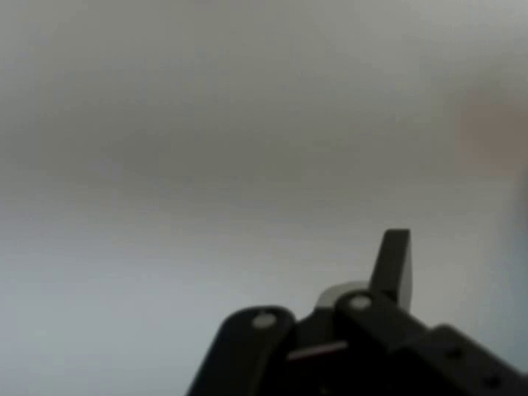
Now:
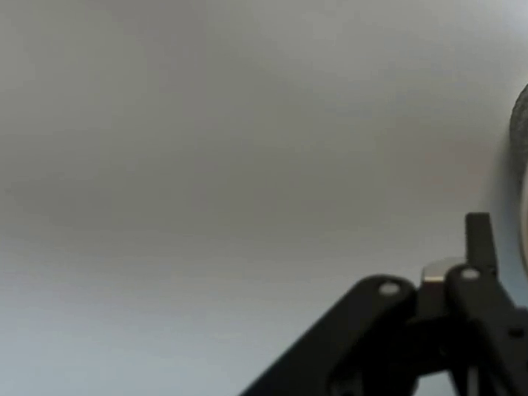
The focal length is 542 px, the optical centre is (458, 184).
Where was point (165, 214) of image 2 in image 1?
[267, 138]
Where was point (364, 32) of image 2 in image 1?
[458, 16]
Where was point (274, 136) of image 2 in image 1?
[369, 88]
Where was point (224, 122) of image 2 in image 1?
[330, 70]
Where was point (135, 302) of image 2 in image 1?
[227, 208]
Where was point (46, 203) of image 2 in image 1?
[172, 114]
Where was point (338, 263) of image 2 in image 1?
[399, 201]
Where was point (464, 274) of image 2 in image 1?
on the gripper
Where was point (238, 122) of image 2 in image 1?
[342, 72]
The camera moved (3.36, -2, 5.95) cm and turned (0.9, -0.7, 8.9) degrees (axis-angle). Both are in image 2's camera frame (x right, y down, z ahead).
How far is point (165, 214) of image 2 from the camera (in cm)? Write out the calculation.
In image 1: (267, 138)
Lens distortion: small
Corrected for the turn = (267, 138) rotated by (-0.9, 0.7, -8.9) degrees = (270, 176)
Disparity in x = 270 − 165 = 105 px
Pixels from centre = 270 − 458 = -188 px
Depth = (focal length × move right − pixels from centre × move ahead) ÷ disparity = (542 × 3.36 − (-188) × 5.95) ÷ 105 = (1821.12 − (-1118.6)) ÷ 105 = 2939.72 ÷ 105 = 28.0 cm
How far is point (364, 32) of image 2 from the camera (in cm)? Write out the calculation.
In image 1: (458, 16)
Lens distortion: small
Corrected for the turn = (458, 16) rotated by (-0.9, 0.7, -8.9) degrees = (439, 27)
Disparity in x = 439 − 364 = 75 px
Pixels from centre = 439 − 458 = -19 px
Depth = (focal length × move right − pixels from centre × move ahead) ÷ disparity = (542 × 3.36 − (-19) × 5.95) ÷ 75 = (1821.12 − (-113.05)) ÷ 75 = 1934.17 ÷ 75 = 25.8 cm
